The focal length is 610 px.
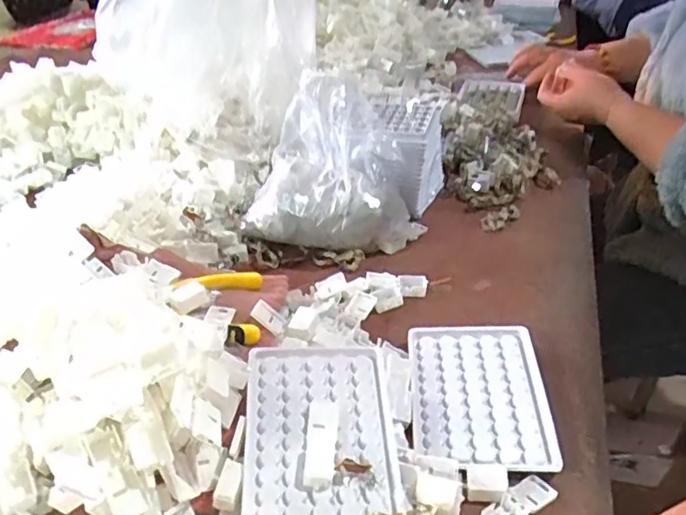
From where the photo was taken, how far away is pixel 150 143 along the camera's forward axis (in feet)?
2.46

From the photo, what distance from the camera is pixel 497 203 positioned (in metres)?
0.68

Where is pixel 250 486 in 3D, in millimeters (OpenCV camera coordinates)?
(-55, 136, 362)

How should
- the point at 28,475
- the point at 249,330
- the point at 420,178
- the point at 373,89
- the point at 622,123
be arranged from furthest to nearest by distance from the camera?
the point at 373,89, the point at 622,123, the point at 420,178, the point at 249,330, the point at 28,475

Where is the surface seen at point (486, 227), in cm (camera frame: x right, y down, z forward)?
(15.0, -3.1, 64.0)

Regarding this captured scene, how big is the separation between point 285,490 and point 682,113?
71.0 centimetres

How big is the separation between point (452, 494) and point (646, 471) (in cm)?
70.6

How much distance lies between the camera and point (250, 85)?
734 millimetres

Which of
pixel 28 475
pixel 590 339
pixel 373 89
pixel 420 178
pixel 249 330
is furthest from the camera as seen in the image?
pixel 373 89

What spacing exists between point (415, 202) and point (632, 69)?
2.041ft

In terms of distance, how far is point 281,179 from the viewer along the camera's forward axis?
0.61 metres

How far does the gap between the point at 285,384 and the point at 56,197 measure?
436 mm

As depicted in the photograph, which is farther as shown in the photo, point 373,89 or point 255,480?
point 373,89

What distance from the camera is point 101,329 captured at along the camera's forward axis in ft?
1.25

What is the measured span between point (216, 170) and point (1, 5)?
125.1cm

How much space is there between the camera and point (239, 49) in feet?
2.41

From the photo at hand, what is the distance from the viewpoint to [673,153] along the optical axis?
68.5 centimetres

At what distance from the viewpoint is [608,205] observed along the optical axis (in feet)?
3.25

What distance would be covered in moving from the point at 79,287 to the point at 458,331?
289 mm

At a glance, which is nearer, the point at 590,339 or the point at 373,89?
the point at 590,339

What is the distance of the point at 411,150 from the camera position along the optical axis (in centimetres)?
60.4

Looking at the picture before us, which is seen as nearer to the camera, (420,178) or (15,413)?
(15,413)

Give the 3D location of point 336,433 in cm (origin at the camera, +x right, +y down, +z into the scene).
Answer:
(-0.4, 11.2, 39.0)
